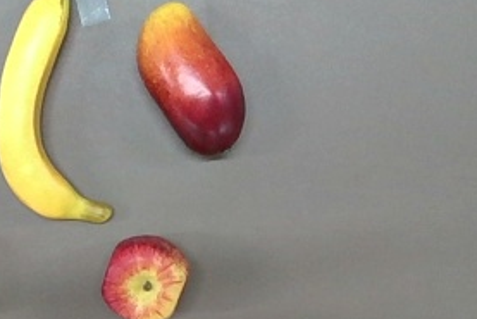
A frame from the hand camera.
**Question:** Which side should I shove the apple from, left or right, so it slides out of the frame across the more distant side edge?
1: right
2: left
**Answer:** 2

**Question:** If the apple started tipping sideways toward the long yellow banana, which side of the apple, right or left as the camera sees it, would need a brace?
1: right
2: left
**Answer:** 2

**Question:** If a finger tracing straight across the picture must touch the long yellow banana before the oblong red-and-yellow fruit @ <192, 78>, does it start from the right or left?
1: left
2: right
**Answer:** 1

